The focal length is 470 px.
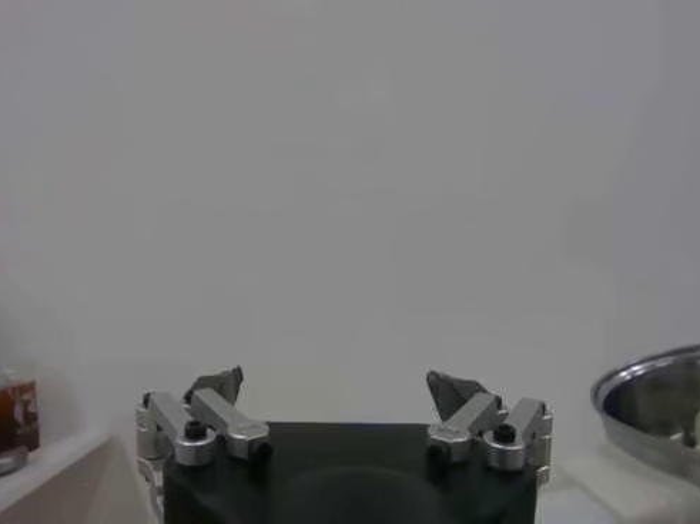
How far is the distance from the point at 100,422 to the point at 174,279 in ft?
0.80

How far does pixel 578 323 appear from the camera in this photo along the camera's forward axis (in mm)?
668

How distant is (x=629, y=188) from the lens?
26.26 inches

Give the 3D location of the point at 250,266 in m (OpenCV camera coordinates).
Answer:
(-0.144, 0.007, 0.668)

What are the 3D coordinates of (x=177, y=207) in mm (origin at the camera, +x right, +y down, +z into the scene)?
(-252, -80, 668)

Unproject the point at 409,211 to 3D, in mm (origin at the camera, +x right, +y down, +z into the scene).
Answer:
(83, -71, 667)

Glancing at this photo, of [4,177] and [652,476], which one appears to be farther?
[4,177]

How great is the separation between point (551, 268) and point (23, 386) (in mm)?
739

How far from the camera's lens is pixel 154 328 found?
0.67 meters

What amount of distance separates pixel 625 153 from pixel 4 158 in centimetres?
89.6

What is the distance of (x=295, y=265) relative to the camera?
66.8 centimetres

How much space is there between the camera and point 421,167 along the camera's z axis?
0.67 meters

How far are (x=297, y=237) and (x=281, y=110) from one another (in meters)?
0.18

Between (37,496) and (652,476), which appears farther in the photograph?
(37,496)

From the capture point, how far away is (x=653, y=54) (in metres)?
0.67

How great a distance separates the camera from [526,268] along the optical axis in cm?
66.8

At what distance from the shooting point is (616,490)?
292mm

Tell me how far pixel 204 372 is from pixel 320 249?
0.25 metres

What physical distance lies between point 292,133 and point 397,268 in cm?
24.3

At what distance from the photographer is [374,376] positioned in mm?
670
